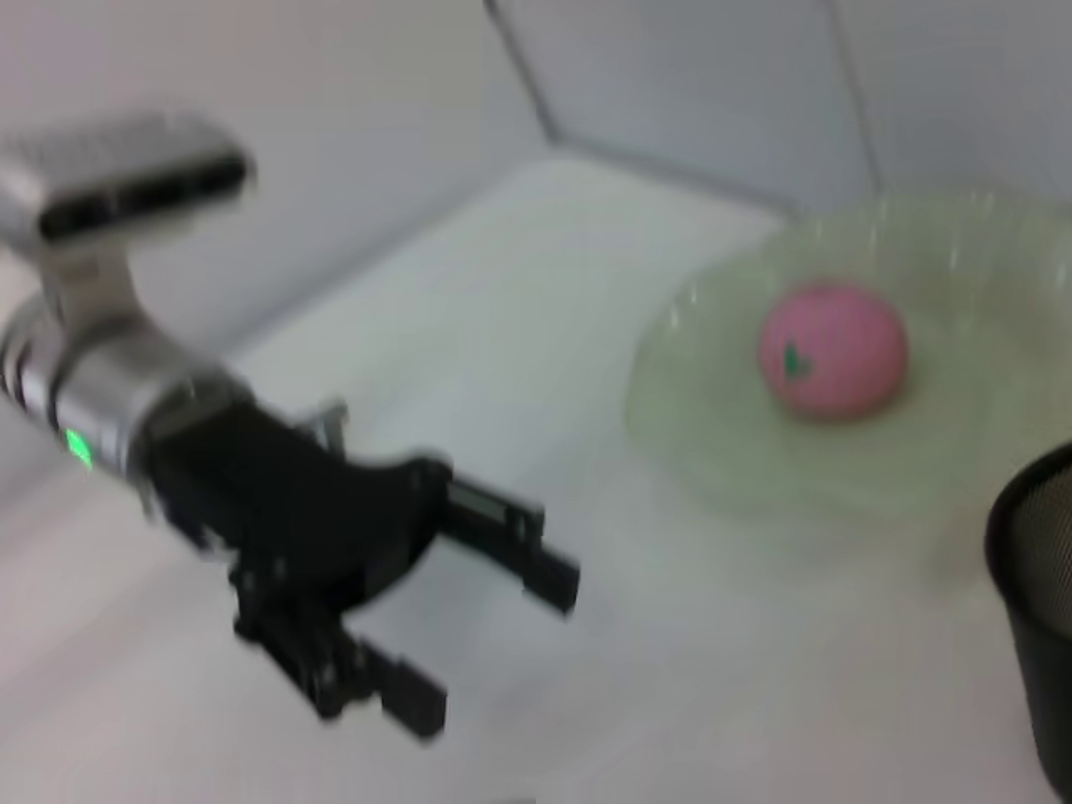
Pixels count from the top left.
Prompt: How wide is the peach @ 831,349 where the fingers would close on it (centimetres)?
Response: About 6.7 cm.

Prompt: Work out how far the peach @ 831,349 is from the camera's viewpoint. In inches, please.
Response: I'd estimate 18.0 in.

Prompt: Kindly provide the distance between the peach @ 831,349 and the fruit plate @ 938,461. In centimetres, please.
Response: Looks like 6.6 cm.

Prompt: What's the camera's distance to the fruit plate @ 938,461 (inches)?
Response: Its depth is about 17.4 in.

